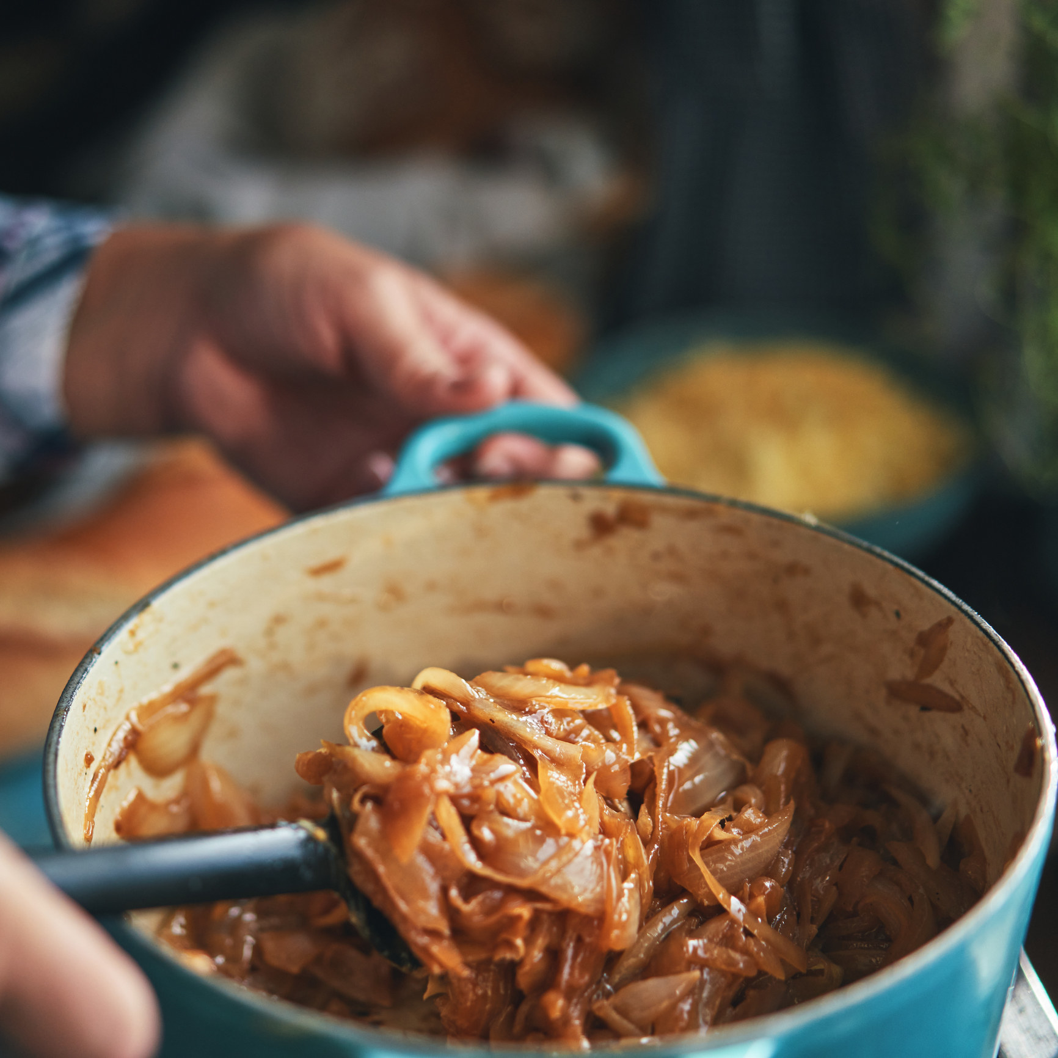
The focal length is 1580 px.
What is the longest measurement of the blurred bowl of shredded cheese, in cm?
20.2 cm
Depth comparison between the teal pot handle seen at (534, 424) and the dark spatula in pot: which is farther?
The teal pot handle
